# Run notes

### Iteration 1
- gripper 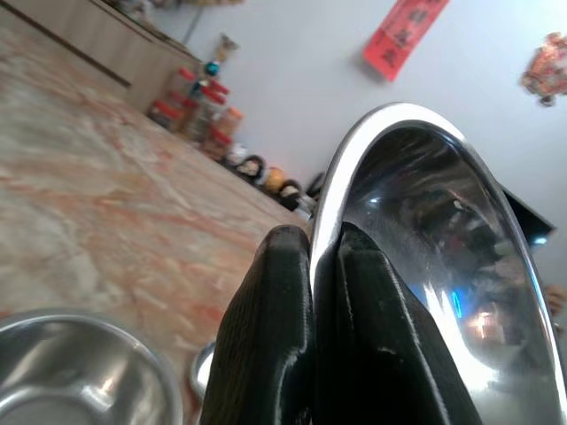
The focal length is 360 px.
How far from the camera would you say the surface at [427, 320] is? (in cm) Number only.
6
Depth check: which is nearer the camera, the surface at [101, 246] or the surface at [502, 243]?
surface at [502, 243]

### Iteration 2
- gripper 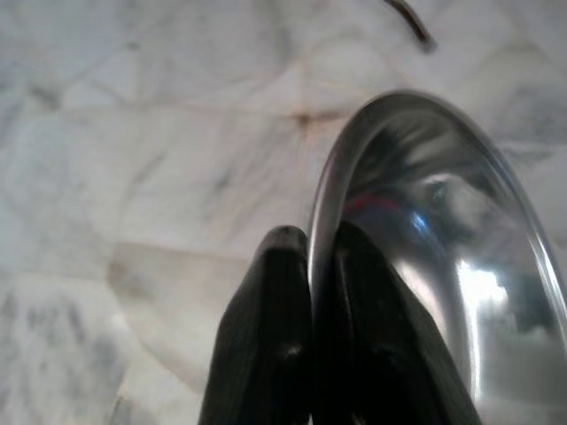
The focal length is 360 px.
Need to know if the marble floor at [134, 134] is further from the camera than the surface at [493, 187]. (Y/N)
Y
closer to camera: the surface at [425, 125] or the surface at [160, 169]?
surface at [425, 125]
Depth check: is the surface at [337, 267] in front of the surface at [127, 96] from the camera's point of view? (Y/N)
Y
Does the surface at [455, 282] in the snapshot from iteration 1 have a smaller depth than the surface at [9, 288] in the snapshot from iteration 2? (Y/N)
Y
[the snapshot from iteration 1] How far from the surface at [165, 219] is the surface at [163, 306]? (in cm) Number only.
19

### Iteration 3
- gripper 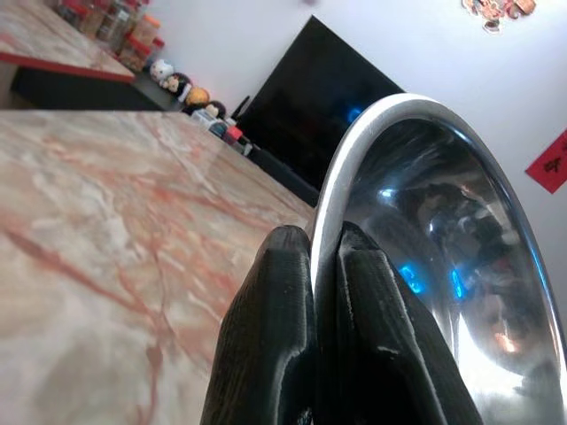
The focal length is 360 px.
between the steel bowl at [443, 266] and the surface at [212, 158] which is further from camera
surface at [212, 158]
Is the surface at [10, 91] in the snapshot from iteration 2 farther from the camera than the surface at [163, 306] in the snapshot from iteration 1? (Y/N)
Y
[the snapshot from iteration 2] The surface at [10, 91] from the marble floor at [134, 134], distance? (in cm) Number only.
37
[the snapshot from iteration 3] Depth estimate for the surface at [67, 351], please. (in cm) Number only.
25
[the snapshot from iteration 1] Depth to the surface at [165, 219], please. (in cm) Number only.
52
